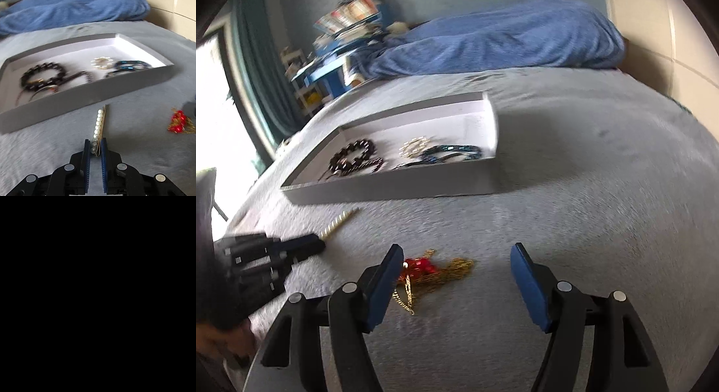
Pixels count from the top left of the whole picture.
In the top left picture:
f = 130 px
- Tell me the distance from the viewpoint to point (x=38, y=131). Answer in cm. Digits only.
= 13.1
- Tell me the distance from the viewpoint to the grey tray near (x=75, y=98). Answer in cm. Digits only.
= 14.1
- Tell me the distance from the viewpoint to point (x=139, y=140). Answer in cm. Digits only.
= 12.5
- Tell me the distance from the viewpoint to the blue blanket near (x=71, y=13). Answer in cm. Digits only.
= 70.8
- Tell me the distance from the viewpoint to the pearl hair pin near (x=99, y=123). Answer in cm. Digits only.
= 13.8
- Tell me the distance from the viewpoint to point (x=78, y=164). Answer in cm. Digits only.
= 7.7
